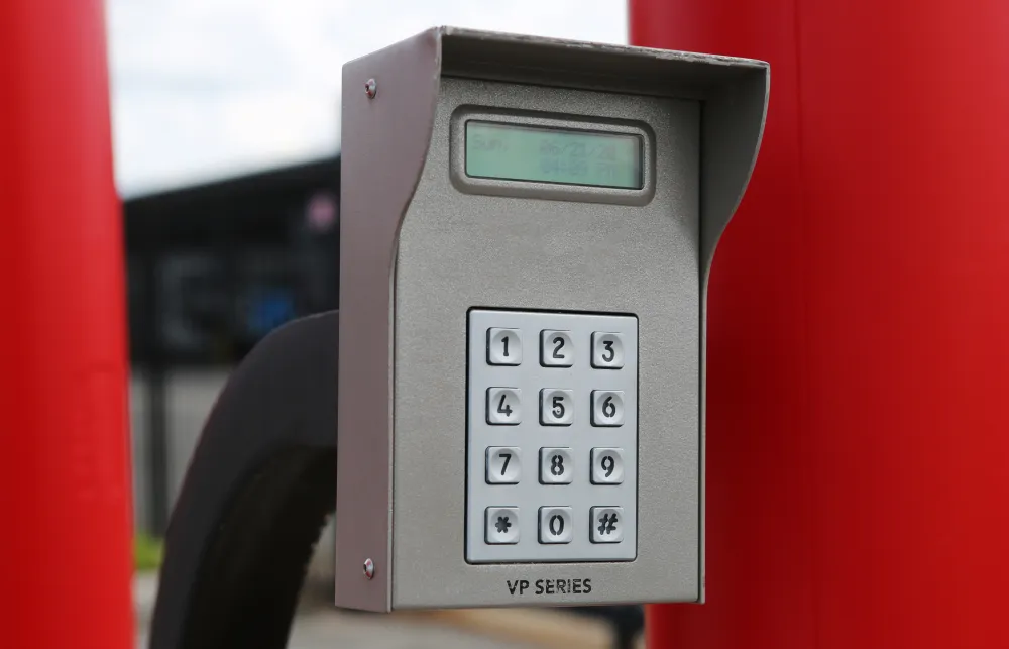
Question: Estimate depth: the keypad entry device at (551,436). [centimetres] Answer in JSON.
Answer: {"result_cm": 79.5}

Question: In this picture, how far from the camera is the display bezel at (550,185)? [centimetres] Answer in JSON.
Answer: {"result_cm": 81.1}

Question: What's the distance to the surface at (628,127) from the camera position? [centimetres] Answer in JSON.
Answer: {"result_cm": 83.1}

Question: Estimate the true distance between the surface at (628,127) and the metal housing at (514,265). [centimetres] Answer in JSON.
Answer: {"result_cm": 7.8}

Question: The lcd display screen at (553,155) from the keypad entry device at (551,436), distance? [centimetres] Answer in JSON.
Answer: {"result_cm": 11.0}

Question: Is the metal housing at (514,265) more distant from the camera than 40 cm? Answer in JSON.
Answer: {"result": true}

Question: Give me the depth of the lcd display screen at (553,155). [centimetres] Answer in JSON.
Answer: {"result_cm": 81.5}

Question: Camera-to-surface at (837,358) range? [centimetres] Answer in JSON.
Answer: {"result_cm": 84.6}

